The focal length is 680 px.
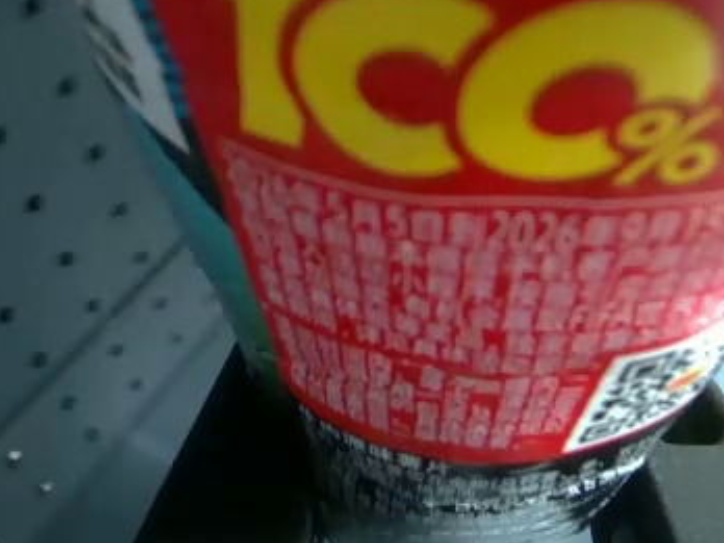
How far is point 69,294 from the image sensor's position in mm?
241

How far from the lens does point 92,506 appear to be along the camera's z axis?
258 mm

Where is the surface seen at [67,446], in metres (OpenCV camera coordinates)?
(-0.106, 0.064, 0.257)

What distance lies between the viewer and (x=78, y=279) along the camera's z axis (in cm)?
24.1

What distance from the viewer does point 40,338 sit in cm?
23.5

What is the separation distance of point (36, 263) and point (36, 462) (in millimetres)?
74

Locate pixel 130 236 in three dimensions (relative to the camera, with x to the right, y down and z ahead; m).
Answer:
(-0.083, -0.013, 0.256)

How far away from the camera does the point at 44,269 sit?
227mm

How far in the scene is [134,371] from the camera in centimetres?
27.7

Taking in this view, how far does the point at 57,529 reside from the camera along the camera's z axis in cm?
25.3

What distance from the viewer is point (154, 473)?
268mm

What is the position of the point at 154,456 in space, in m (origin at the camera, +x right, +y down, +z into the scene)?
(-0.079, 0.072, 0.272)

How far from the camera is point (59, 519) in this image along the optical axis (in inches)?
10.08
